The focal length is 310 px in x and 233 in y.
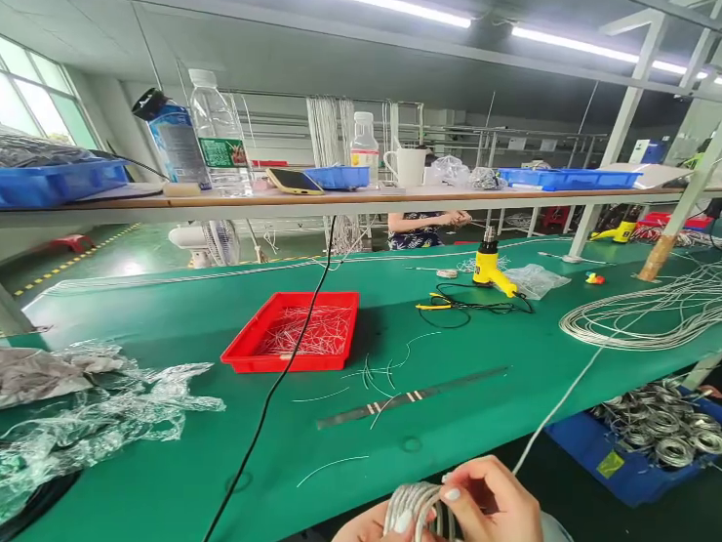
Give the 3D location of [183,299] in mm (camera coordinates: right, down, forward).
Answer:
(-626, 139, 1245)

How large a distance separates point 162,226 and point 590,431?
18.962 ft

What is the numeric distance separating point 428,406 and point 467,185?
26.75 inches

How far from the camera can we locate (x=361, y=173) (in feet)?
2.307

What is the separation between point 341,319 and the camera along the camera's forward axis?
2.903ft

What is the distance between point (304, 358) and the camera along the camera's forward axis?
26.10 inches

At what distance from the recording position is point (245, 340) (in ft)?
2.436

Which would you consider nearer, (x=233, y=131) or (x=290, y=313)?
(x=233, y=131)

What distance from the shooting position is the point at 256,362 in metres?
0.683

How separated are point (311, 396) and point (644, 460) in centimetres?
110.6

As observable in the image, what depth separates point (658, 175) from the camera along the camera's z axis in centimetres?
102.5

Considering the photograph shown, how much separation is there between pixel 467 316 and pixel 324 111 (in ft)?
7.134

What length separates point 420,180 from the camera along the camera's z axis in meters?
0.897

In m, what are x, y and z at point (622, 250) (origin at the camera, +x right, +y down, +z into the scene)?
(1.572, -0.168, 1.678)

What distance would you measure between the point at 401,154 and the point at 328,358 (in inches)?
27.24

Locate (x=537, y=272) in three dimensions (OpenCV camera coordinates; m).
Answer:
(0.716, 0.007, 1.176)

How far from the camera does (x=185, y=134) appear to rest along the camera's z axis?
62.0 cm

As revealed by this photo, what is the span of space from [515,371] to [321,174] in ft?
2.275

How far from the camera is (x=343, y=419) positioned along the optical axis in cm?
53.6
